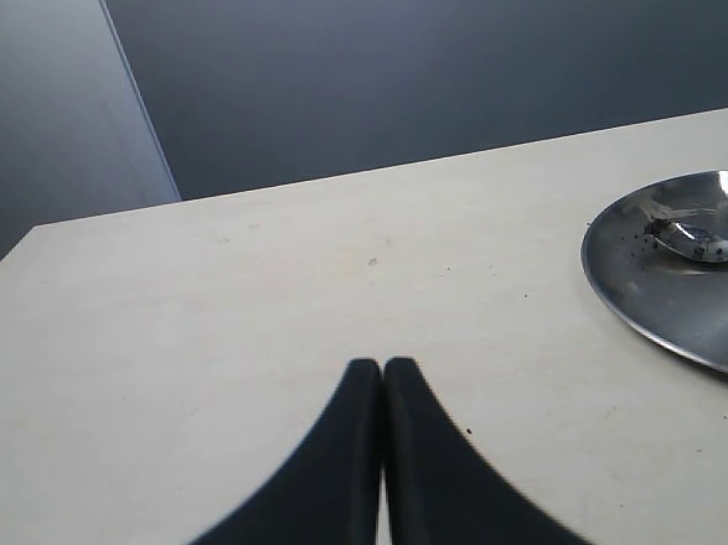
[request] Find the depth of the spot at <290, 93>. (Unit: mm)
[reply] 1002 mm
[request] what's the gap in depth from the spot at <305, 481> to the spot at <115, 66>
(Unit: mm)
[reply] 874 mm
[request] Determine whether the spot at <11, 138> or the spot at <706, 219> is closer to the camera.
[reply] the spot at <706, 219>
[request] From the spot at <11, 138>, how far is the spot at <706, 219> in mm?
[reply] 1000 mm
[request] Give me the range from the camera to the spot at <118, 369>. (Unit: mm)
[reply] 476 mm
[request] Give the depth of the spot at <61, 332> relative to the camera. (Unit: mm)
[reply] 535 mm
[request] In the actual world, the spot at <61, 332> is how far from the spot at <118, 369> in mm?
[reply] 96 mm
